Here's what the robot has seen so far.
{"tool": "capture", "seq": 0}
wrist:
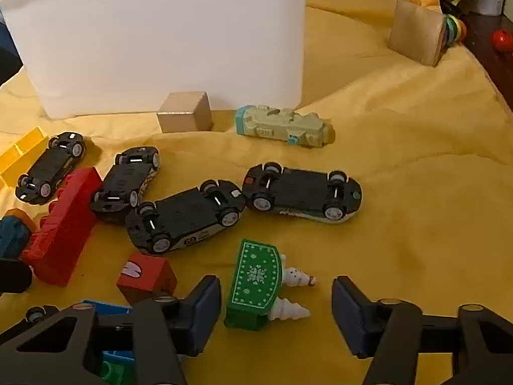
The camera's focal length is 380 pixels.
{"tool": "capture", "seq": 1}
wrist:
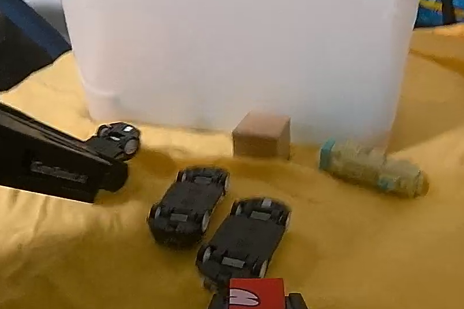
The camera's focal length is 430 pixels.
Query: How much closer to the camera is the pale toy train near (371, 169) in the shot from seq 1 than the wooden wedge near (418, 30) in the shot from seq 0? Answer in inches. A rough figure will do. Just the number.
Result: 4
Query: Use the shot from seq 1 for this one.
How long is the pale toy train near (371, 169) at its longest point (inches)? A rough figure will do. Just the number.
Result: 3
